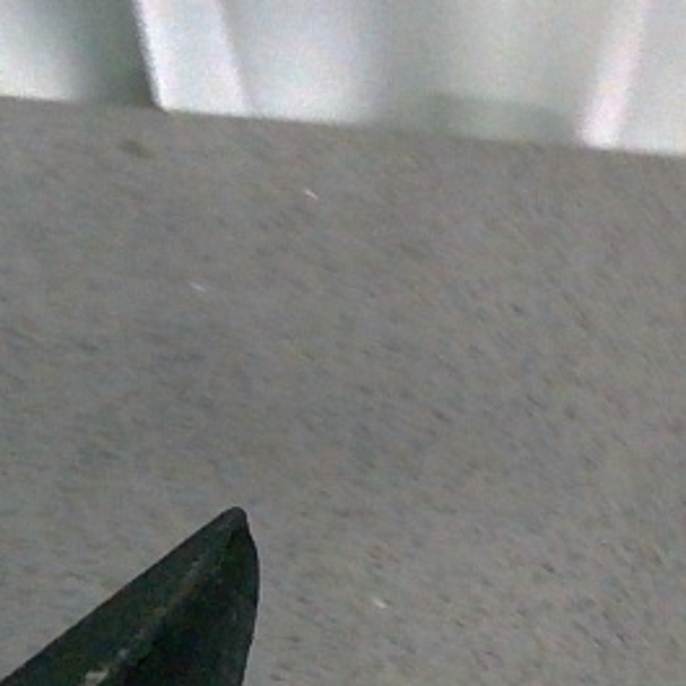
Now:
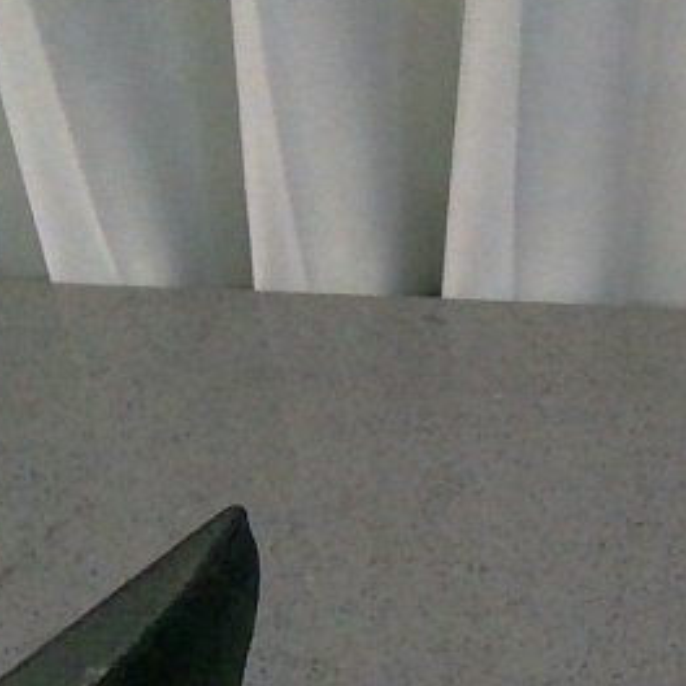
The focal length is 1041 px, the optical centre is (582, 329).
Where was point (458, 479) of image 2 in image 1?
[117, 436]
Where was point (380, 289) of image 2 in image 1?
[72, 91]
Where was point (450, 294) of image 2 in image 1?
[166, 103]
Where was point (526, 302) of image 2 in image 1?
[267, 120]
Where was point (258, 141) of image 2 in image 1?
out of view
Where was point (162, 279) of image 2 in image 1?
out of view
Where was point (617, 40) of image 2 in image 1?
out of view
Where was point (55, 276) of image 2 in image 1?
out of view
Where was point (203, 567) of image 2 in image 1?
on the gripper
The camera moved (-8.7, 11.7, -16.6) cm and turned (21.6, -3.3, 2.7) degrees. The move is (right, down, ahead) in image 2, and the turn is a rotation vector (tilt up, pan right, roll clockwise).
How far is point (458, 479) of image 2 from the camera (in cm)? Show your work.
Match in image 1: (117, 436)
Lens distortion: small
Without the rotation = (117, 436) rotated by (-21.6, 3.3, -2.7) degrees = (152, 886)
Parallax in y = 886 - 479 = 407 px
Pixels from centre = 886 - 329 = 557 px
Depth = (focal length * move down - pixels from centre * move ahead) / parallax = (1041 * 11.7 - 557 * (-16.6)) / 407 = (12179.7 - (-9246.2)) / 407 = 21425.9 / 407 = 52.6 cm
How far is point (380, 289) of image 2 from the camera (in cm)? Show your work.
Match in image 1: (72, 91)
Lens distortion: small
Without the rotation = (72, 91) rotated by (-21.6, 3.3, -2.7) degrees = (148, 512)
Parallax in x = 148 - 380 = -232 px
Pixels from centre = 148 - 582 = -434 px
Depth = (focal length * move right - pixels from centre * move ahead) / parallax = (1041 * (-8.7) - (-434) * (-16.6)) / (-232) = (-9056.7 - 7204.4) / (-232) = -16261.1 / (-232) = 70.1 cm
